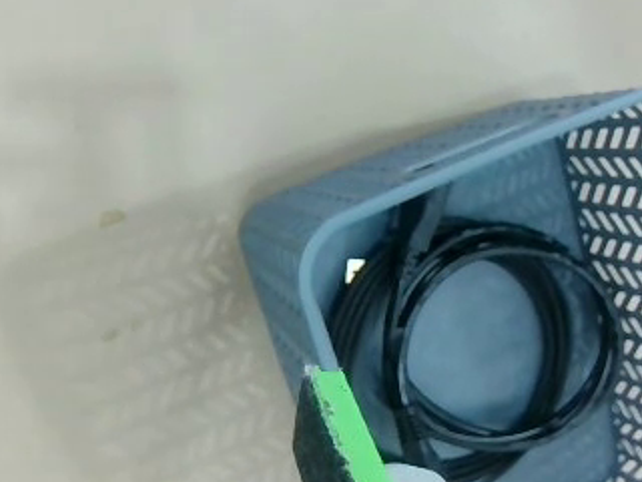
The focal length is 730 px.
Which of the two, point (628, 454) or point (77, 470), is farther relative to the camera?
point (628, 454)

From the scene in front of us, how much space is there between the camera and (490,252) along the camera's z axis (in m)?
0.403

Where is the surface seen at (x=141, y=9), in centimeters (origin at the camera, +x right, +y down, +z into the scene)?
(-8.8, -11.2, 33.5)

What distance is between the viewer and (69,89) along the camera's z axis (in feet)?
1.081

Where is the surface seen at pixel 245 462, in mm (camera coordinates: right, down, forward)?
(-42, 124, 391)

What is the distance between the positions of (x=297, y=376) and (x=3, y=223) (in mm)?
161

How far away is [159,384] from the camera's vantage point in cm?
36.8

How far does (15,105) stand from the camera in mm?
322

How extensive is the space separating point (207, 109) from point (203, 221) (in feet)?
0.185

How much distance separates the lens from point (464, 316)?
1.397ft

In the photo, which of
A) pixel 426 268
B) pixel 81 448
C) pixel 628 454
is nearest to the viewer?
pixel 81 448

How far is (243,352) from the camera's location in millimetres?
381

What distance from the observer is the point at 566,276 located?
1.448ft

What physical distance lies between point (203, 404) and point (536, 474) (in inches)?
9.33

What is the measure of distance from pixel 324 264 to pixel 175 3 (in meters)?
0.156

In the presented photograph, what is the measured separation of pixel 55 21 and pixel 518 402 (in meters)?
0.354

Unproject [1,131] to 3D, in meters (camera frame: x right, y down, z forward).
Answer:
(-0.153, -0.050, 0.322)

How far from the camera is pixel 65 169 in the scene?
1.100 feet

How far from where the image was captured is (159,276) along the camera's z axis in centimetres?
35.9

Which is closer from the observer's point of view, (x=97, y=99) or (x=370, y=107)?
(x=97, y=99)

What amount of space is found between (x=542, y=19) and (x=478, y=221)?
0.425 ft

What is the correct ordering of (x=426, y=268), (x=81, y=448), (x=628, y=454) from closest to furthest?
(x=81, y=448), (x=426, y=268), (x=628, y=454)

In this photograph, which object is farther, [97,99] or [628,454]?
[628,454]
